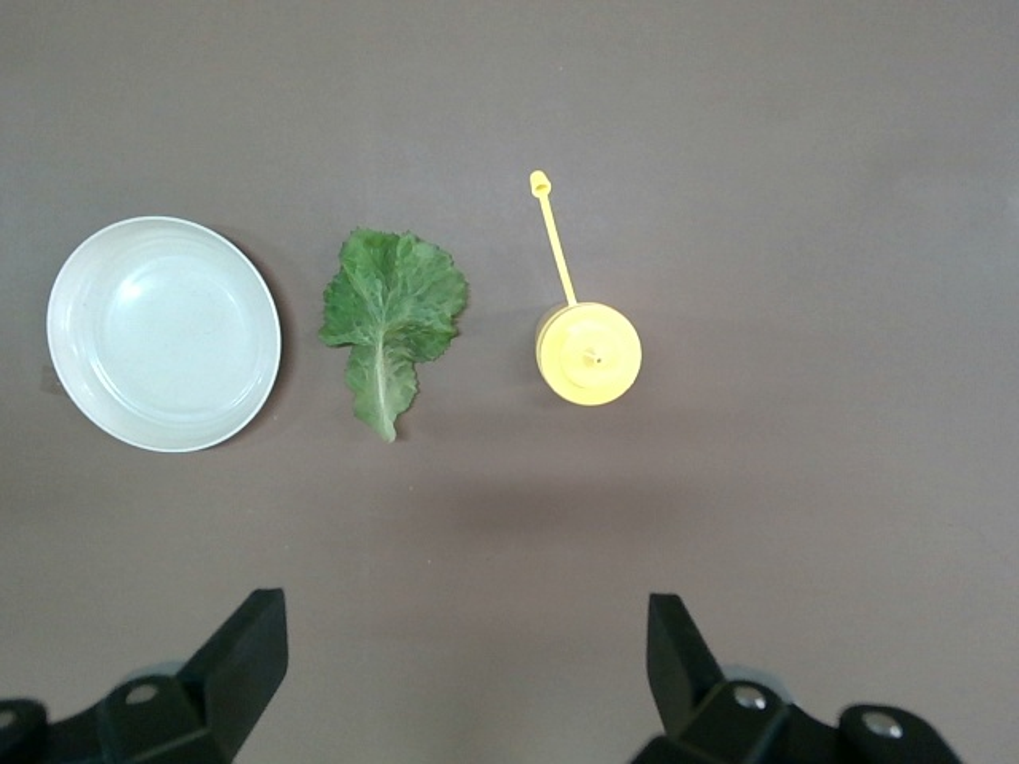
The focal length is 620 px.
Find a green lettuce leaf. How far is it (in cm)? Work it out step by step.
Position in the image: (398, 290)
Edge pixels: (345, 380), (427, 242)
Apparent span = sqrt((427 - 345)^2 + (380 - 242)^2) = 161 px
Actual span ≈ 13.7 cm
Distance from the camera = focal length * actual span / apparent span = 620 * 13.7 / 161 = 52.8 cm
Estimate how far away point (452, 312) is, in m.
0.520
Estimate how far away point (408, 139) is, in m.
0.515
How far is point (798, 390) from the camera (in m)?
0.535
